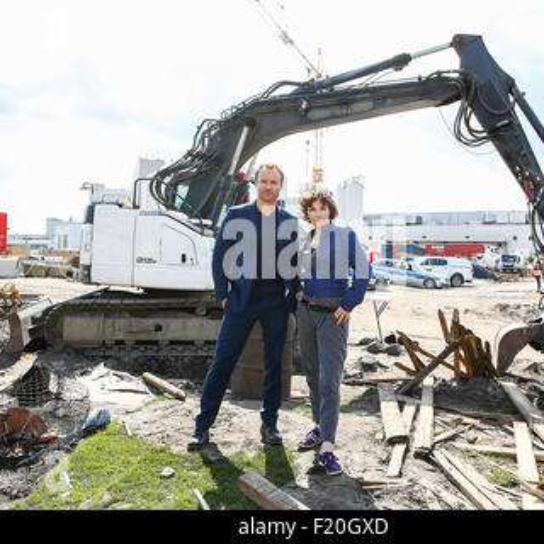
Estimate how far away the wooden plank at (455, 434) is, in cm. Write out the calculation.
Endpoints: (433, 442), (472, 425)
Real size ~ 37.6 cm
Size in pixels = sqrt((472 - 433)**2 + (442 - 425)**2) = 43 px
Focal length ~ 480 px
Distance = focal length * real size / size in pixels = 480 * 37.6 / 43 = 419.7 cm
